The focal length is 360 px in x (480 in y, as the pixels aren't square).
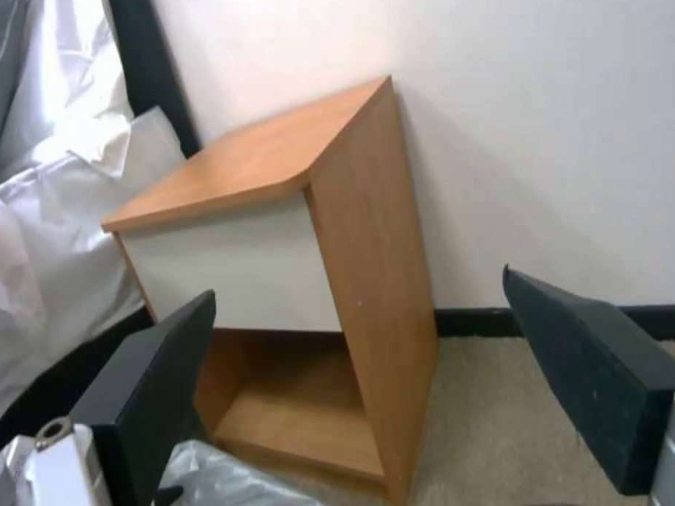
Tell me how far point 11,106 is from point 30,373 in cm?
39.6

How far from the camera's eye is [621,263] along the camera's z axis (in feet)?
1.93

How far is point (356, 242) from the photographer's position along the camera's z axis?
46.7 centimetres

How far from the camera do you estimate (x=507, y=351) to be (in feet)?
2.25

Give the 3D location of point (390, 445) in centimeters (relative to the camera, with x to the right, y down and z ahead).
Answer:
(7.8, 21.4, 52.5)

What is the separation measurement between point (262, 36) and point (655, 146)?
2.143ft

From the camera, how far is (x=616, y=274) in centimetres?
59.7

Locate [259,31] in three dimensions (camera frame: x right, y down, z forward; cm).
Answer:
(-15.0, -31.8, 67.9)

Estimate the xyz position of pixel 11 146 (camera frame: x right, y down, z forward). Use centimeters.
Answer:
(-59.4, -14.5, 63.4)

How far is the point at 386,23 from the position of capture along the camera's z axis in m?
0.58

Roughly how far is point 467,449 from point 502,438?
5.7cm

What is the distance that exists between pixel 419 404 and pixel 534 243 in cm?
29.6

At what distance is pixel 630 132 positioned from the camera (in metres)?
0.51

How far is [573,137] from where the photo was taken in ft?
1.78

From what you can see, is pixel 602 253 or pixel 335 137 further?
pixel 602 253

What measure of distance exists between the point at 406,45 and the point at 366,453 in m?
0.50

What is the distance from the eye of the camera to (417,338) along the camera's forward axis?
0.65m

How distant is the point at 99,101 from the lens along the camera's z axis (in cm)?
66.9

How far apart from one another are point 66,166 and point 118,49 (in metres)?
0.21
